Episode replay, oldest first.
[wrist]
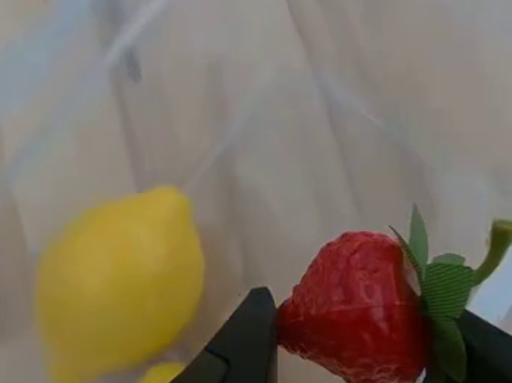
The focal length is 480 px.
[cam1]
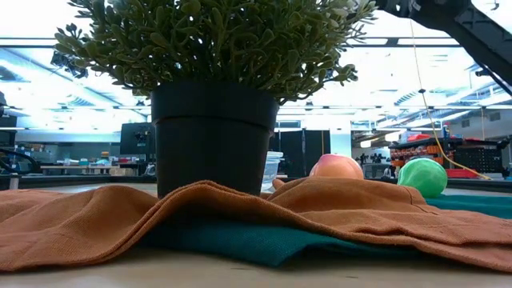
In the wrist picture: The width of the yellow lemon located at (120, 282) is 4 cm.
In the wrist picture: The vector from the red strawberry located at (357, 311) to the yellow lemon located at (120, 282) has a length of 6 cm.
